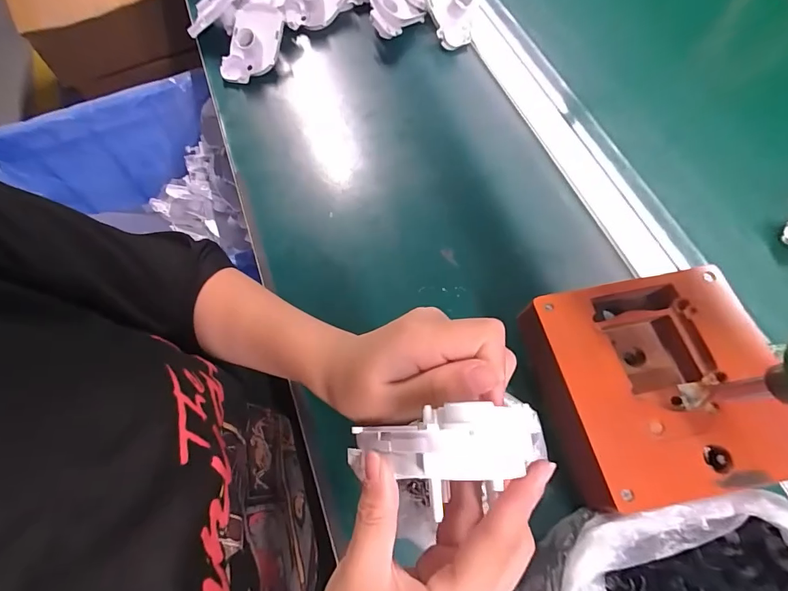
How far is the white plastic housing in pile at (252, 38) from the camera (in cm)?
53.2
